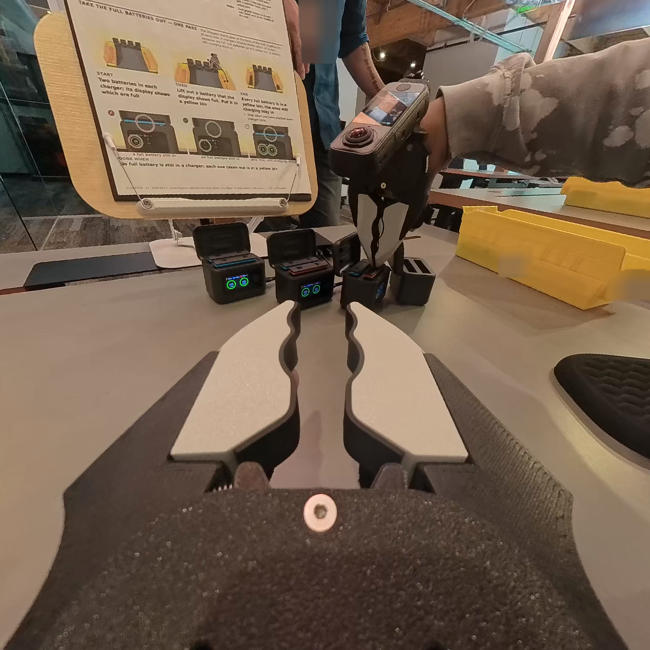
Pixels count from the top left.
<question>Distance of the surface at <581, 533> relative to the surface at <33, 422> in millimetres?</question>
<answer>My estimate is 383 mm.</answer>
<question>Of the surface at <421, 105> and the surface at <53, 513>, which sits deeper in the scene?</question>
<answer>The surface at <421, 105> is the more distant one.</answer>
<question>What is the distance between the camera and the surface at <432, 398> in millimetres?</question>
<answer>77 mm, roughly.</answer>
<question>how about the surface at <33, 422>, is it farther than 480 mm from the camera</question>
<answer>Nope.</answer>
